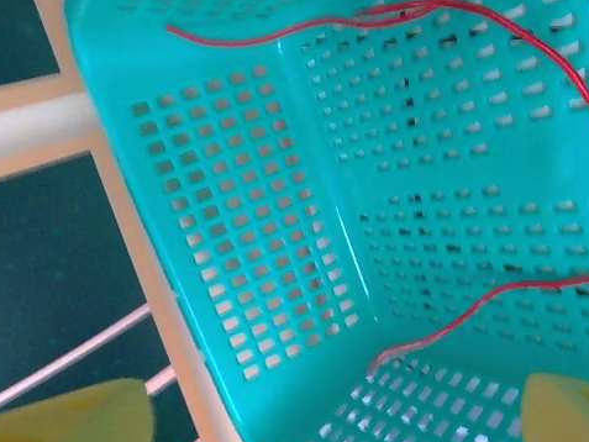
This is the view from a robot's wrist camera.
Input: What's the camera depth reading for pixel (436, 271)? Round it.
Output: 10 in
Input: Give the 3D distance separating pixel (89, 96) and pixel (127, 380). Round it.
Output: 8 in
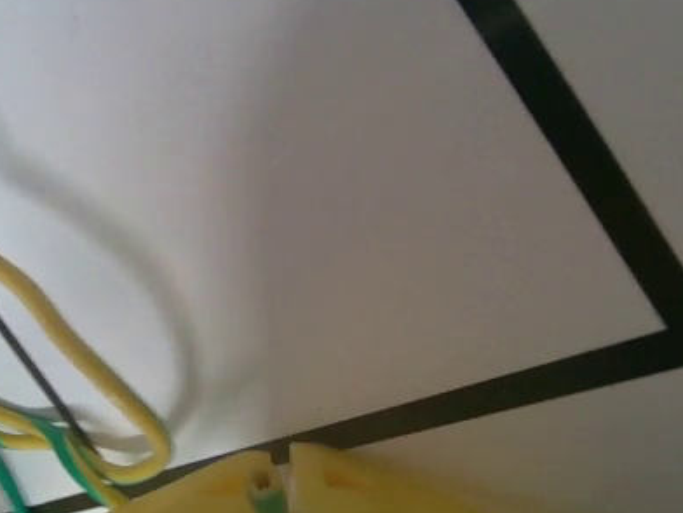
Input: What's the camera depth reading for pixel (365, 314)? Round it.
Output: 3 in
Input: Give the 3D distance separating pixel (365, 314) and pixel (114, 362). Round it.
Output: 2 in
